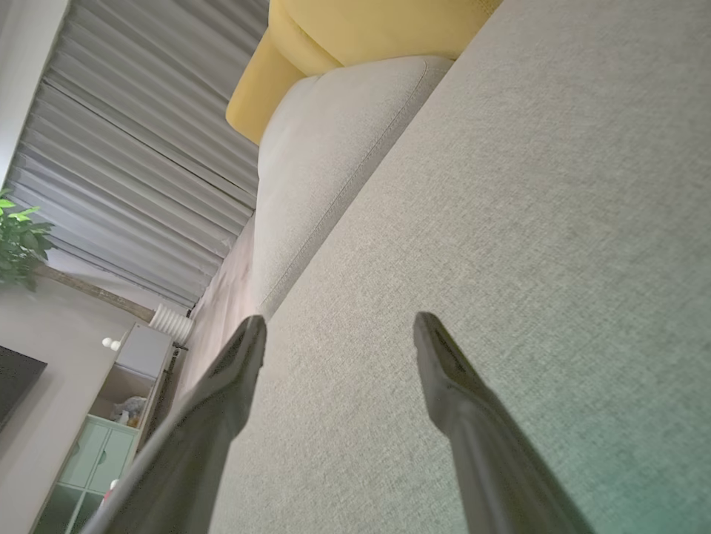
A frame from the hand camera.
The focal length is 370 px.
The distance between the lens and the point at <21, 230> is 265cm.
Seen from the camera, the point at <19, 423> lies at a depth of 204cm.
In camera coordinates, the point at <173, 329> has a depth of 323cm.
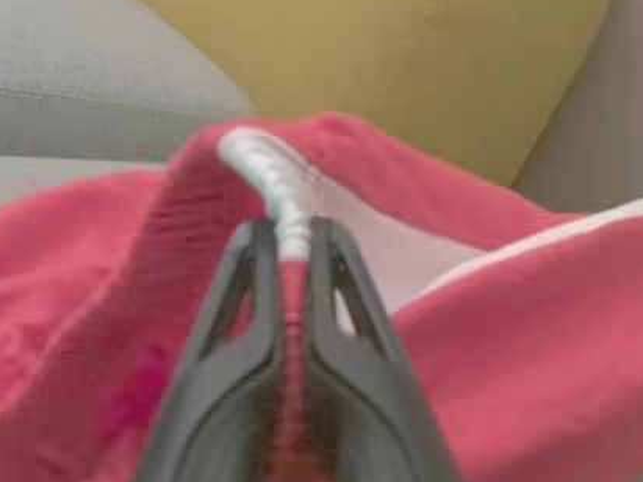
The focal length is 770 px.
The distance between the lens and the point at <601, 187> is 90cm.
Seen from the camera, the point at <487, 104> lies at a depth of 79cm.
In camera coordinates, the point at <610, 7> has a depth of 89cm.
